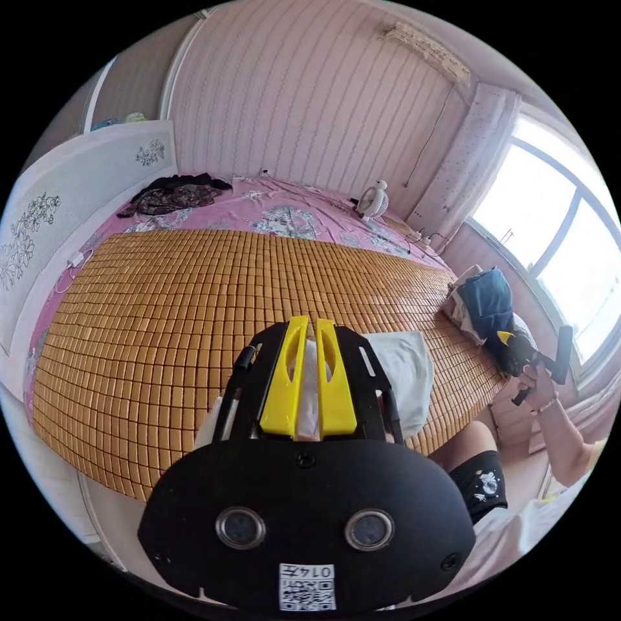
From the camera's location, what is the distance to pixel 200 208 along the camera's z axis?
2.630ft

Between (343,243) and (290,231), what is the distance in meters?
0.291

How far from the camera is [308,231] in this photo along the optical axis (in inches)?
35.45

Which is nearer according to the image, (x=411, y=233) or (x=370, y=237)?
(x=370, y=237)

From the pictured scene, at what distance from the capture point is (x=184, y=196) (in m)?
0.771

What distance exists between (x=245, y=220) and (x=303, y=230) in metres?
0.307

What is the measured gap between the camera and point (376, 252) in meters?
0.968

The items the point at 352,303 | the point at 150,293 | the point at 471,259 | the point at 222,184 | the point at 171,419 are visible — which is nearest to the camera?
the point at 171,419

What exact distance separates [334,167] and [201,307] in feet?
6.545

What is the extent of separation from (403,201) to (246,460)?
2.736 m

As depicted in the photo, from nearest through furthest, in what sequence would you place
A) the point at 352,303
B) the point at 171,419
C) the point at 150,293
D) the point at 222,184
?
the point at 171,419, the point at 150,293, the point at 352,303, the point at 222,184

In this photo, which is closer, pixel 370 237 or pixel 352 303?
pixel 352 303

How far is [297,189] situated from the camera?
142.6 cm

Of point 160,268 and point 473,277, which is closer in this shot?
point 160,268

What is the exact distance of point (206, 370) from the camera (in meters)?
0.350

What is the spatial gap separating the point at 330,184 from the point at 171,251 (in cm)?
182.9

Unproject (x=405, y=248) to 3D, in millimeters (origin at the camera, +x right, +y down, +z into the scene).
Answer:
(689, -501, 1191)

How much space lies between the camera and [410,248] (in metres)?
1.225

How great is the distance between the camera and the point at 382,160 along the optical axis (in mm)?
1514

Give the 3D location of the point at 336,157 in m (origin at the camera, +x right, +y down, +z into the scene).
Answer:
(0.243, -1.663, 1.463)

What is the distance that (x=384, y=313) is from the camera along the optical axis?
64.8 cm

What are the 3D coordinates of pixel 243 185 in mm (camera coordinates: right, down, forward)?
(-564, -1060, 1193)

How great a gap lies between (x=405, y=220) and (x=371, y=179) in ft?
2.708
